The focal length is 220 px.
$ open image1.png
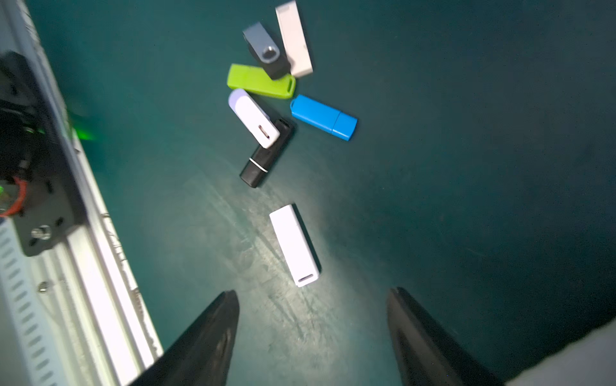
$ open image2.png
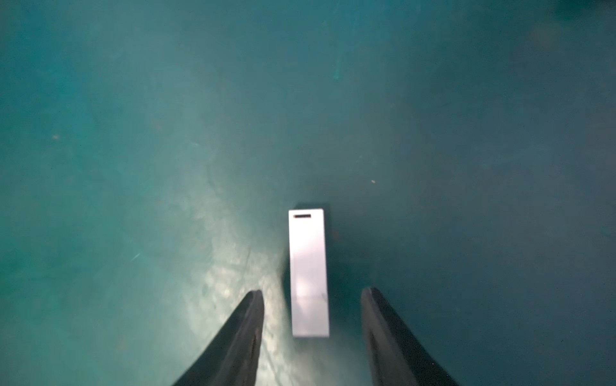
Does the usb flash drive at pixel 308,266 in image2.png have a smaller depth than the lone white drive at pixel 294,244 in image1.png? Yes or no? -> yes
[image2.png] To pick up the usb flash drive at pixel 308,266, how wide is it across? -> 1.8 cm
